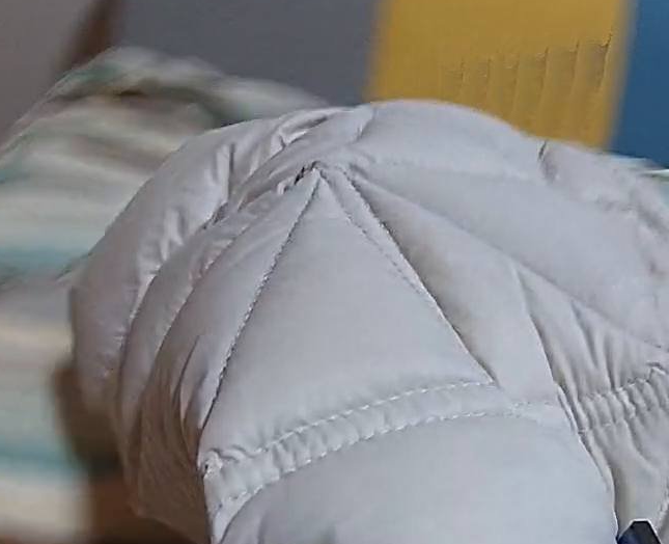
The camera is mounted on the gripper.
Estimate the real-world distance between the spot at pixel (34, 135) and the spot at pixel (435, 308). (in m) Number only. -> 0.640
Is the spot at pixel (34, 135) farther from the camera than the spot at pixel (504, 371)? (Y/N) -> Y.
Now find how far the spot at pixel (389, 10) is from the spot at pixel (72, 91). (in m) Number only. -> 0.440
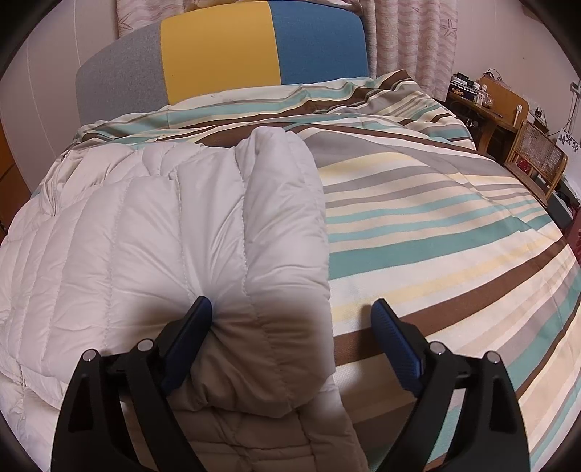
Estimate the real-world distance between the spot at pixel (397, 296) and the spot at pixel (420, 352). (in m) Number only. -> 0.059
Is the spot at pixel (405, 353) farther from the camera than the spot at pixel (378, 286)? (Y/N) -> N.
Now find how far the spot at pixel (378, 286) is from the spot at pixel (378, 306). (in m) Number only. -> 0.027
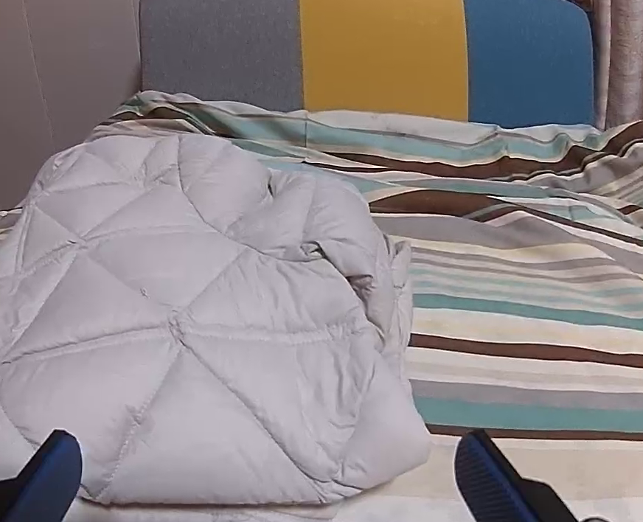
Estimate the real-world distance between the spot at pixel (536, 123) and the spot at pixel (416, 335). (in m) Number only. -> 0.886
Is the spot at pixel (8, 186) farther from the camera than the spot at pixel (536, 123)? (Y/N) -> Y.
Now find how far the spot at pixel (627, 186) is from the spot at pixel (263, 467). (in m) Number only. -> 0.957
